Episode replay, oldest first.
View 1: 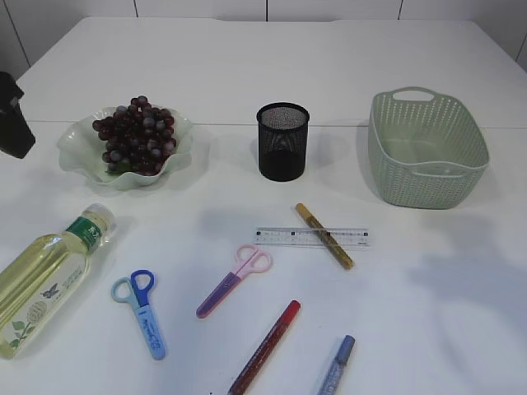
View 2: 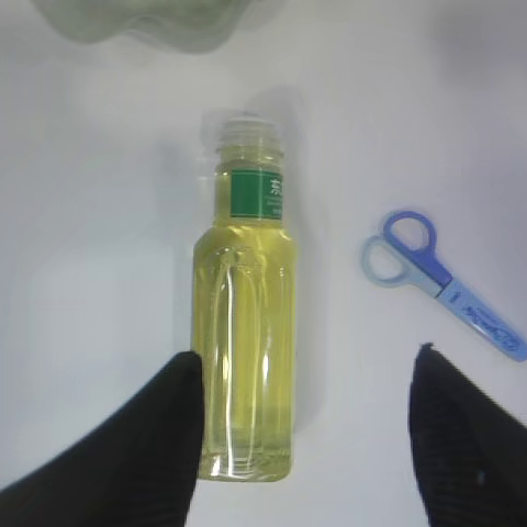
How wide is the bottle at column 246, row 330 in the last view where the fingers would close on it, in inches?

2.2 in

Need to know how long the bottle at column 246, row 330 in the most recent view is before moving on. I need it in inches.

8.6 in

